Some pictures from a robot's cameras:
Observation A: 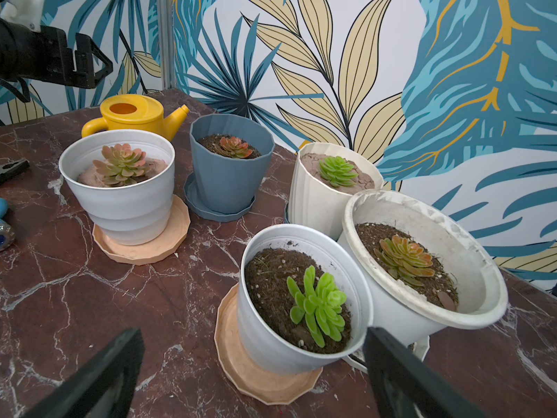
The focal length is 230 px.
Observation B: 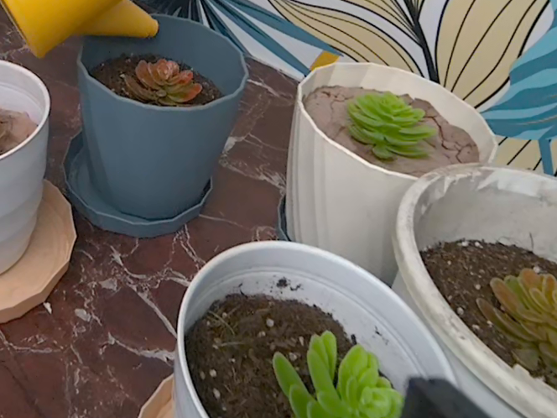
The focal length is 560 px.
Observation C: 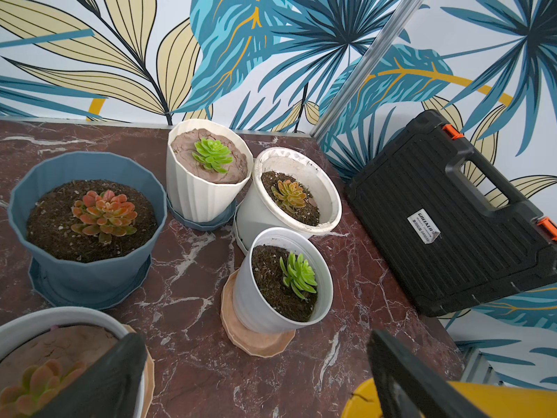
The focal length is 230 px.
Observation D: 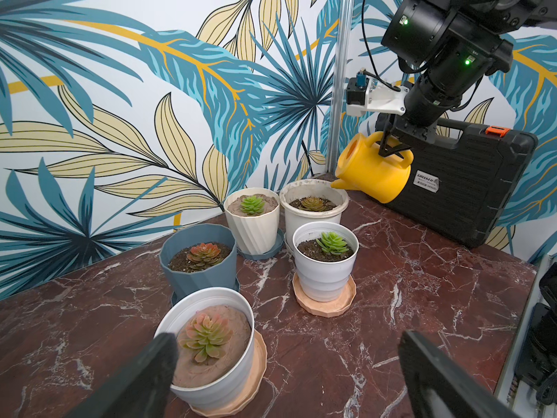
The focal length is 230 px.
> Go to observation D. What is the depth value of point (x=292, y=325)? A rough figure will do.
449 mm
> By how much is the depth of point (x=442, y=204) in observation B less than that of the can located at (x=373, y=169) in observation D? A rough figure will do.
64 mm
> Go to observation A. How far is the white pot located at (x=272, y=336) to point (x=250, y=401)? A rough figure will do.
120 mm
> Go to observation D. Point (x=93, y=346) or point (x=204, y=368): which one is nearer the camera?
Point (x=204, y=368)
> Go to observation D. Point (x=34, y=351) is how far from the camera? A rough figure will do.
422 mm
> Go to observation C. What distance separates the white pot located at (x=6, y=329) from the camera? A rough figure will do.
150 mm
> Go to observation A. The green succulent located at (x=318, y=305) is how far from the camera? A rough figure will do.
219 mm
